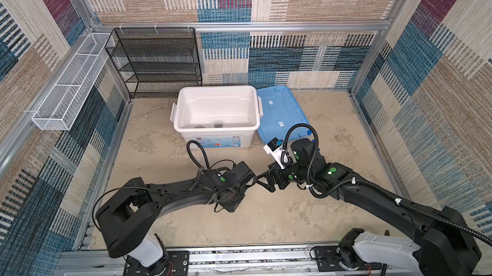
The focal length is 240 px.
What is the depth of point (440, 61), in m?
0.75
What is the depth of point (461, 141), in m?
0.69
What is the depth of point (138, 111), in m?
1.17
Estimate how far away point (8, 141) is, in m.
0.57
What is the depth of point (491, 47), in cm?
60.2
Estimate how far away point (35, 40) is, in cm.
68.7
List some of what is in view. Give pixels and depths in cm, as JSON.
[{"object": "white wire mesh basket", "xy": [60, 108], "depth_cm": 71.7}, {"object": "white plastic storage bin", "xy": [209, 116], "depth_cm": 112.0}, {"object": "aluminium base rail", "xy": [325, 270], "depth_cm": 72.6}, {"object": "black wire shelf rack", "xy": [150, 62], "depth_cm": 112.2}]
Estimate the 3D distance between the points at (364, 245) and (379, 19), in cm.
87.6
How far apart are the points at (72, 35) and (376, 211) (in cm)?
108.6
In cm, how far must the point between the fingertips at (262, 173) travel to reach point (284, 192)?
11.3
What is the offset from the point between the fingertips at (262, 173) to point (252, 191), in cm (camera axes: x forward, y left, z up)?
11.3, 2.2, -9.8
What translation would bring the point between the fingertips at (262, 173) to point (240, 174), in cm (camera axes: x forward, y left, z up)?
-13.4, 7.9, 3.1
